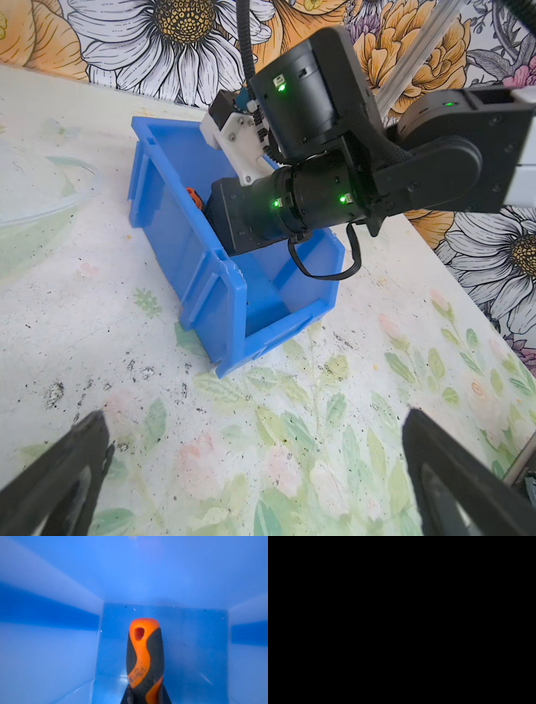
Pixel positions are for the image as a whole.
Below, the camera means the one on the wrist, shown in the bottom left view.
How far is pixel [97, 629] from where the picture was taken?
about 13.0 centimeters
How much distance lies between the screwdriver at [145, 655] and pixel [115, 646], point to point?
about 6.1 centimeters
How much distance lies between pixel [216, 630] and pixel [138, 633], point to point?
about 8.2 centimeters
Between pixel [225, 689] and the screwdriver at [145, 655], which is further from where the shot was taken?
pixel [225, 689]
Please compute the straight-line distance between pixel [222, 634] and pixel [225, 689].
about 4.5 centimeters
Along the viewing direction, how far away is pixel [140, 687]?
about 7.4 centimeters
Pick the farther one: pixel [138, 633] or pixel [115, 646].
pixel [115, 646]
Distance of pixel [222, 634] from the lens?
about 11.1 centimeters
